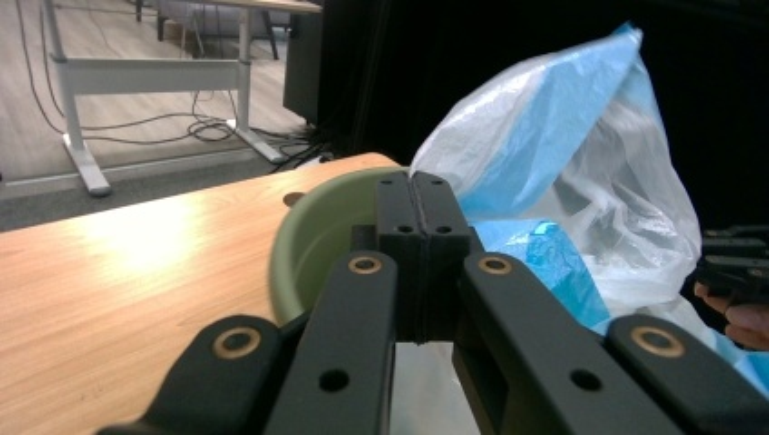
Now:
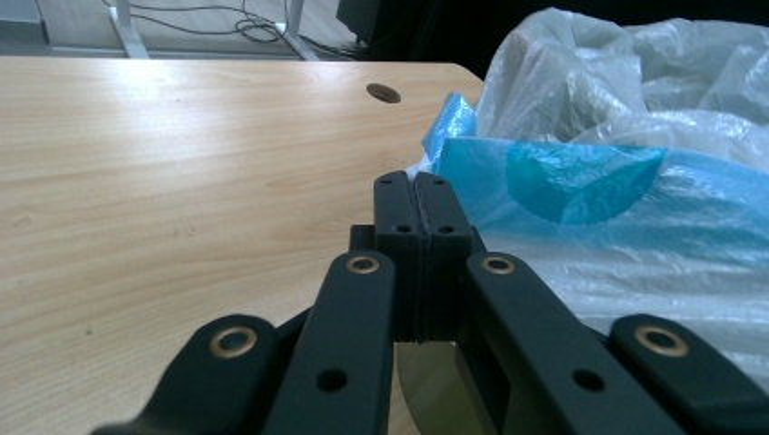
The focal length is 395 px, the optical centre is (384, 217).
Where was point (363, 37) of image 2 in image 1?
[310, 119]
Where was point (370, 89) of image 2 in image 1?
[287, 199]
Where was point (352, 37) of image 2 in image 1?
[301, 120]
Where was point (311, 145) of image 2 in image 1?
[225, 272]
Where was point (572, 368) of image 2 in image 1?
on the gripper
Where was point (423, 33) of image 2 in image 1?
[361, 111]
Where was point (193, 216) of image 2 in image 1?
[103, 374]
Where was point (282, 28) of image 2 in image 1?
[232, 124]
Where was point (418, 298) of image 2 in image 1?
on the gripper
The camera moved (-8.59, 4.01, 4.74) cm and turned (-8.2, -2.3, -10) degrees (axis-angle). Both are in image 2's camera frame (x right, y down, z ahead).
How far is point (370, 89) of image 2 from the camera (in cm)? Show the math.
Match in image 1: (287, 199)
Lens distortion: small
With the camera's turn undone = (287, 199) rotated by (8.2, 2.3, 10) degrees = (311, 127)
Parallax in x = 311 - 370 = -59 px
Pixels from centre = 311 - 384 = -73 px
Depth = (focal length * move right - pixels from centre * move ahead) / parallax = (395 * (-8.59) - (-73) * 4.74) / (-59) = (-3393.05 - (-346.02)) / (-59) = -3047.03 / (-59) = 51.6 cm
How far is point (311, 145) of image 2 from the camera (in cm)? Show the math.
Match in image 1: (225, 272)
Lens distortion: small
With the camera's turn undone = (225, 272) rotated by (8.2, 2.3, 10) degrees = (242, 189)
Parallax in x = 242 - 311 = -69 px
Pixels from centre = 242 - 384 = -142 px
Depth = (focal length * move right - pixels from centre * move ahead) / parallax = (395 * (-8.59) - (-142) * 4.74) / (-69) = (-3393.05 - (-673.08)) / (-69) = -2719.97 / (-69) = 39.4 cm
